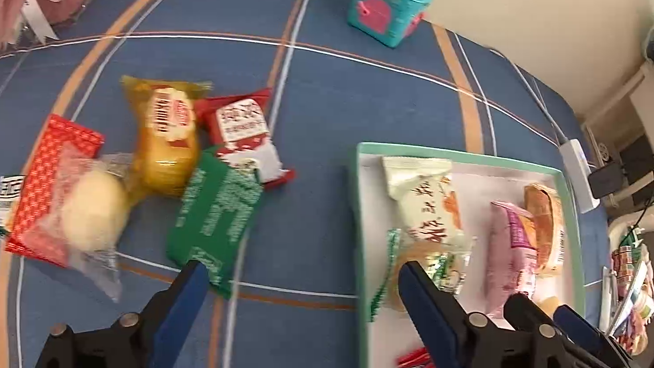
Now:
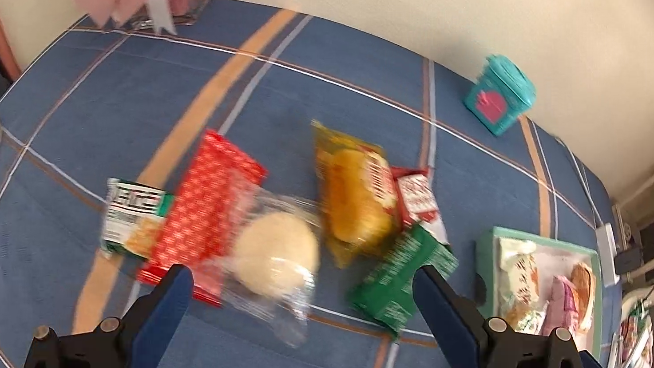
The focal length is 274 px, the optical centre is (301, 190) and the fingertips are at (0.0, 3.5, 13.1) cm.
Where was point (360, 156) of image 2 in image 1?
[149, 96]
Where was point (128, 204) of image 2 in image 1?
[6, 194]
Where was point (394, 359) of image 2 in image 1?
[234, 319]
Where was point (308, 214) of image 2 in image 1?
[115, 166]
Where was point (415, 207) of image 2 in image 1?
[234, 135]
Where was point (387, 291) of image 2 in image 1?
[186, 235]
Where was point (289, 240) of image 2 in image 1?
[85, 193]
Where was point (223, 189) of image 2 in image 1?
[59, 162]
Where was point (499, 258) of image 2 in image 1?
[384, 184]
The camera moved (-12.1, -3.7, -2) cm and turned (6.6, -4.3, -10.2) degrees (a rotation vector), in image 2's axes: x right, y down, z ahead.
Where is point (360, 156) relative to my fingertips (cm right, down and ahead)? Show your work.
Match in image 1: (149, 96)
Lens distortion: too large to triangulate
Depth by eye: about 19.1 cm
Right of the camera: about 4.3 cm
Down from the camera: about -2.4 cm
From the fingertips = (right, down, depth) - fingertips = (4.3, -2.4, 19.1) - (0.0, 3.5, 13.1) = (4.3, -5.9, 6.0) cm
Between the fingers? no
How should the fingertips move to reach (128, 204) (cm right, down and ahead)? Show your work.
Match in image 1: (6, 194)
Lens distortion: too large to triangulate
Depth by eye: about 17.4 cm
Right of the camera: about -12.9 cm
Down from the camera: about 1.0 cm
From the fingertips = (right, down, depth) - fingertips = (-12.9, 1.0, 17.4) - (0.0, 3.5, 13.1) = (-12.9, -2.5, 4.3) cm
Between the fingers? no
